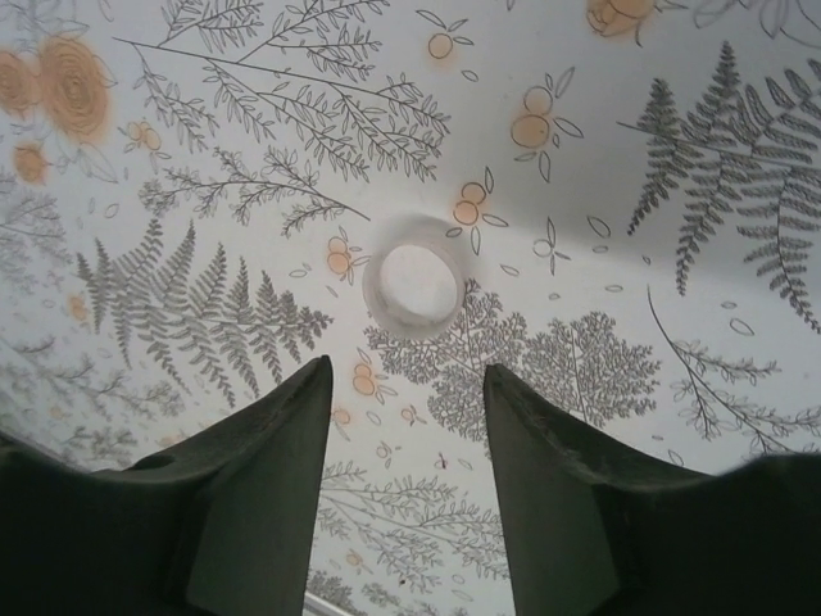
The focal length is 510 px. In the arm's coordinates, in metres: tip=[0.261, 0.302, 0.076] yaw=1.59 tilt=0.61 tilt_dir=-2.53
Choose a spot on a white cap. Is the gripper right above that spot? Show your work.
White cap: pixel (413, 285)
Spot straight below the gripper: (466, 300)
Offset right in the image ≈ -0.023 m
Offset up in the image ≈ 0.004 m
Image right, in the arm's axes = (cos(yaw), sin(yaw)) = (cos(1.59), sin(1.59)) = (-0.019, 1.000)
Image up, in the arm's axes = (-sin(yaw), cos(yaw)) = (-1.000, -0.019)
Move = offset right × image right + offset up × image up = -0.023 × (-0.019, 1.000) + 0.004 × (-1.000, -0.019) = (-0.004, -0.023) m
New position = tip + move = (0.261, 0.302) + (-0.004, -0.023) = (0.257, 0.279) m
Distance to move = √((-0.004)² + (-0.023)²) = 0.023 m
Lined up (within 0.02 m)? 0.023 ≥ 0.02, so no
